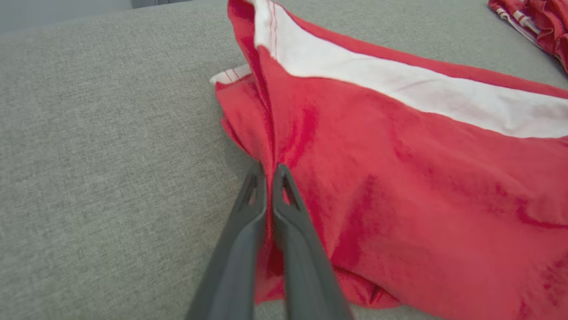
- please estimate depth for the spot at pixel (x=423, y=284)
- approximately 0.121 meters
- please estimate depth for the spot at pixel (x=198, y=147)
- approximately 0.141 meters
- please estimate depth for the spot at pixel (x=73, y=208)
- approximately 0.110 meters
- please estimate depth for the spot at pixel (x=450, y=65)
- approximately 0.220 meters
